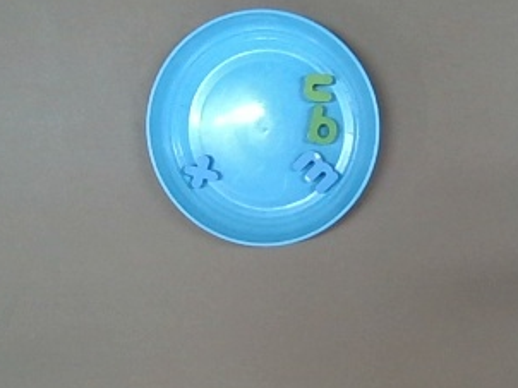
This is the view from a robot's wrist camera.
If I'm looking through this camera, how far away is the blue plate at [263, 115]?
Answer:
about 58.1 centimeters
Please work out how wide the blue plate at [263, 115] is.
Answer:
about 19.8 centimeters
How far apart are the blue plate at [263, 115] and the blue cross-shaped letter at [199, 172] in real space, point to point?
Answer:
about 7.5 centimeters
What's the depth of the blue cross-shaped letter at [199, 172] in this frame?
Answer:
about 58.6 centimeters
